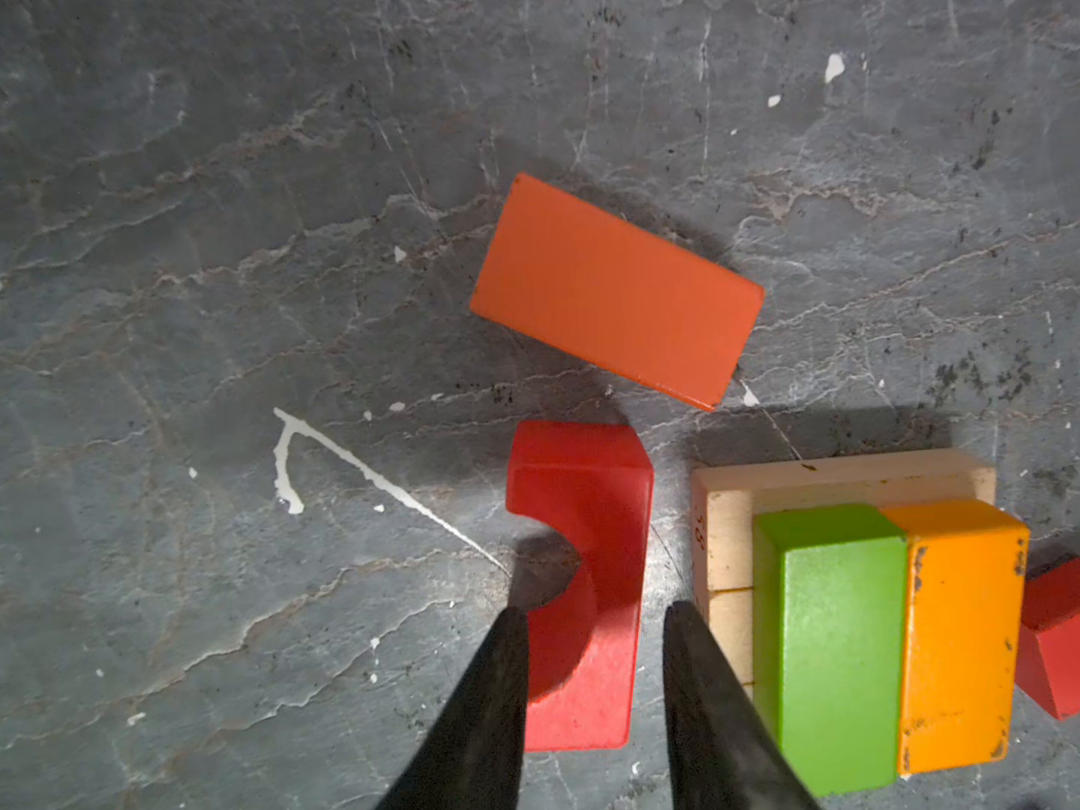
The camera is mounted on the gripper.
If the wrist camera were rolled a half turn about its viewing axis before the shot, which side of the green bar at x=831, y=556 would the orange bar at x=586, y=280 appear on, right or left?

right

Which way should the gripper drift, right or left, to steer clear of the green bar at x=831, y=556?

left

